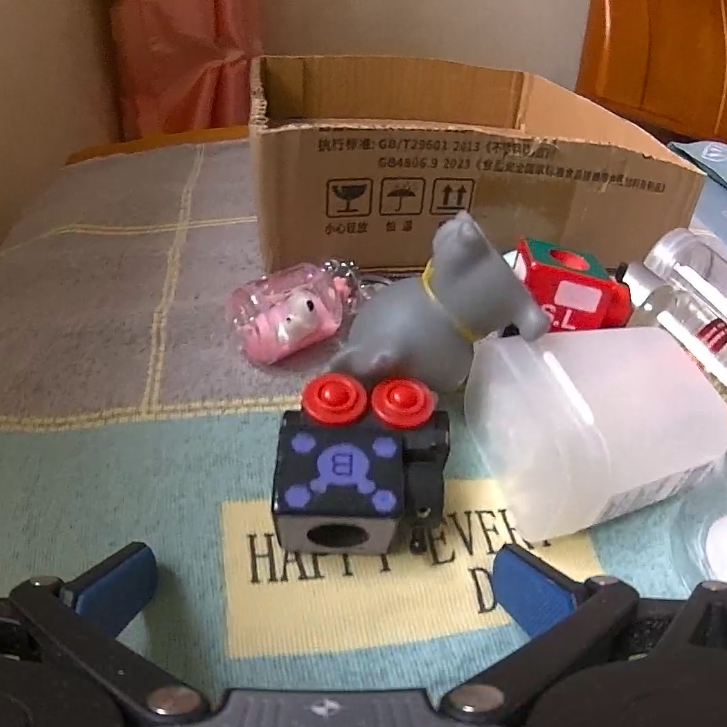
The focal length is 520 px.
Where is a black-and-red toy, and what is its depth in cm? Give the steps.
Location: (359, 462)
Edge pixels: (276, 459), (442, 473)
Apparent size = sqrt((442 - 276)^2 + (473 - 459)^2) = 167 px
Physical size ≈ 4.8 cm
Depth = focal length * physical size / apparent size = 520 * 4.8 / 167 = 14.9 cm
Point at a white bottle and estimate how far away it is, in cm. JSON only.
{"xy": [590, 428], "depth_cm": 13.3}
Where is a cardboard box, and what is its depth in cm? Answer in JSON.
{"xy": [359, 175], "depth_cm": 20.4}
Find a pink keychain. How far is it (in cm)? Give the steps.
Location: (282, 312)
Edge pixels: (282, 271), (313, 344)
Apparent size = sqrt((313 - 282)^2 + (344 - 271)^2) = 79 px
Physical size ≈ 3.2 cm
Depth = focal length * physical size / apparent size = 520 * 3.2 / 79 = 21.1 cm
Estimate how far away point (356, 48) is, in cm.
86.8
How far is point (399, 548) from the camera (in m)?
0.157
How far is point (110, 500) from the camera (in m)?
0.166
